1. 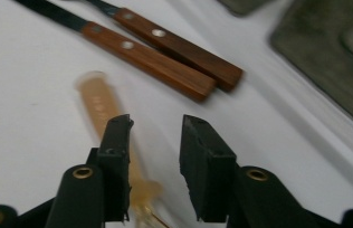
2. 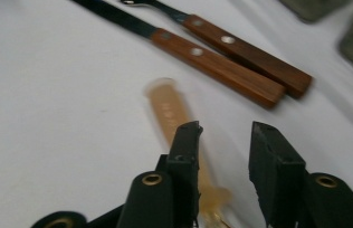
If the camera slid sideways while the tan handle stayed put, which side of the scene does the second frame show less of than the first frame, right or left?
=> right
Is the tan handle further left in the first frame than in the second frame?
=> yes
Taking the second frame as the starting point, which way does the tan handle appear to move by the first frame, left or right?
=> left
